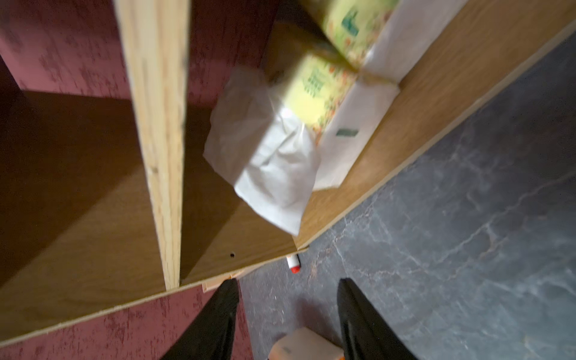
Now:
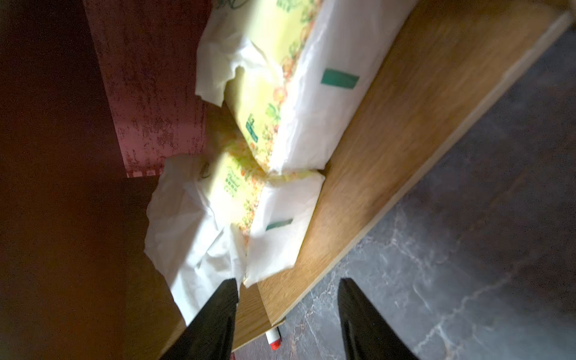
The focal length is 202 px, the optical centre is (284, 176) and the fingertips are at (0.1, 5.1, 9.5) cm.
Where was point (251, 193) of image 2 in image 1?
[338, 89]
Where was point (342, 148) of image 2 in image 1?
[425, 61]
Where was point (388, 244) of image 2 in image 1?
[447, 159]
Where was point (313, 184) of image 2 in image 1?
[389, 95]
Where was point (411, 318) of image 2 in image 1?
[458, 222]
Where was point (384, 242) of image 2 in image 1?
[443, 159]
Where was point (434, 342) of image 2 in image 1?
[478, 239]
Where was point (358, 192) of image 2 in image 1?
[435, 102]
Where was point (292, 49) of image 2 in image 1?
out of view
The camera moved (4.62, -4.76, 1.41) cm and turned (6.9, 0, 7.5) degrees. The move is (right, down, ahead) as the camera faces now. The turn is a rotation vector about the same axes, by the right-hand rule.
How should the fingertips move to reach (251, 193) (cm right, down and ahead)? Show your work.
In image 1: (338, 89)
Lens distortion: small, but non-square pixels can throw off triangulation
Depth by eye ≈ 11.5 cm
Right of the camera = (x − centre x) × depth / focal length = (251 − 284) × 11.5 / 202 = -1.9 cm
Down from the camera = (y − centre y) × depth / focal length = (193 − 176) × 11.5 / 202 = 1.0 cm
From the fingertips = (right, down, depth) − fingertips = (-1.9, 1.0, 11.5) − (0.1, 5.1, 9.5) = (-2.0, -4.1, 2.0) cm
Between the fingers? no
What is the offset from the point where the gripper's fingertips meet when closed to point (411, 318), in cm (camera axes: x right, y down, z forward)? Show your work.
In image 1: (458, 222)
Lens distortion: small
Corrected for the turn = (458, 222) rotated by (-6.9, 0, -7.5) degrees = (469, 224)
Disparity in y = 224 − 318 = -94 px
Pixels from centre = 224 − 176 = 48 px
Depth = (focal length × move down − pixels from centre × move ahead) / disparity = (202 × (-4.76) − 48 × 1.41) / (-94) = (-961.52 − 67.68) / (-94) = -1029.2 / (-94) = 10.9 cm
Right of the camera ≈ 6.9 cm
Down from the camera ≈ 7.2 cm
From the fingertips = (right, down, depth) − fingertips = (6.9, 7.2, 10.9) − (0.1, 5.1, 9.5) = (6.8, 2.1, 1.4) cm
Between the fingers? no
